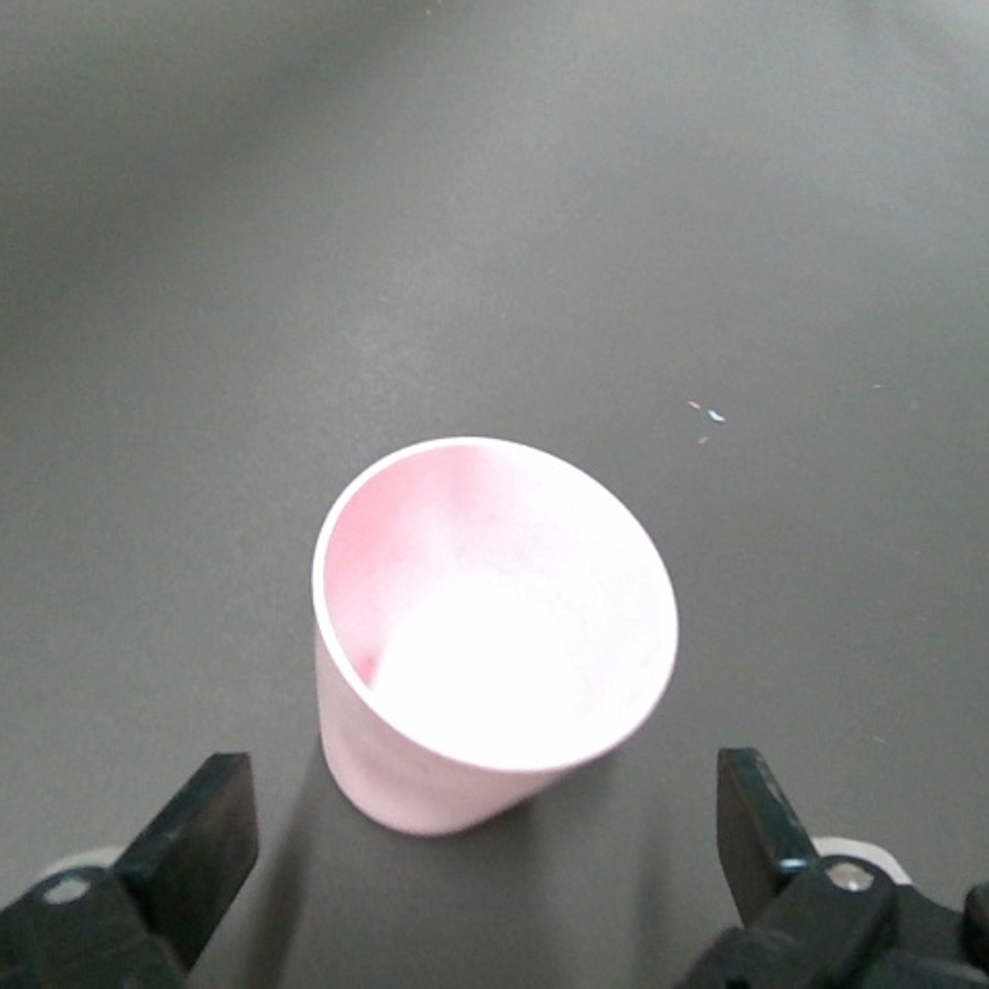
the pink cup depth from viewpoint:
8.5 inches.
